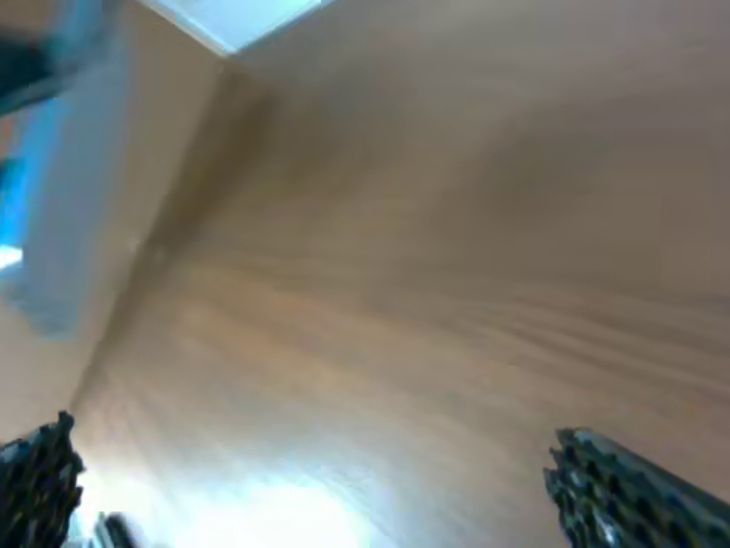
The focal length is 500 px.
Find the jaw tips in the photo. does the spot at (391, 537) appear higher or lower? lower
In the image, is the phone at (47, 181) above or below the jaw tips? above
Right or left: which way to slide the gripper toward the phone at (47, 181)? left
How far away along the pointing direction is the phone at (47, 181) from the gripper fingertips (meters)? 0.10
